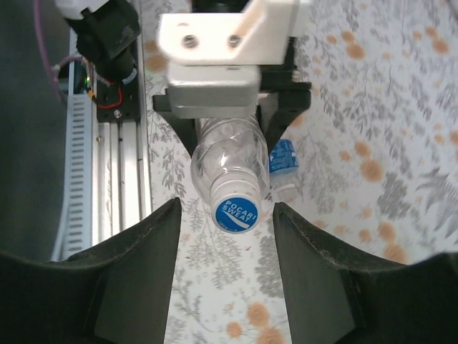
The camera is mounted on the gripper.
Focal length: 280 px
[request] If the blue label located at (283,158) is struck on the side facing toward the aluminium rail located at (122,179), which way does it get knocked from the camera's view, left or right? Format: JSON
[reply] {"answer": "right"}
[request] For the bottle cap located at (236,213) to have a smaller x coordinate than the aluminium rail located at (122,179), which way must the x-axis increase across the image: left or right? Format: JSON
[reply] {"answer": "left"}
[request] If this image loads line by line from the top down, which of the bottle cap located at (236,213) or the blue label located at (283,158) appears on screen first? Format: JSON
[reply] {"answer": "the blue label"}
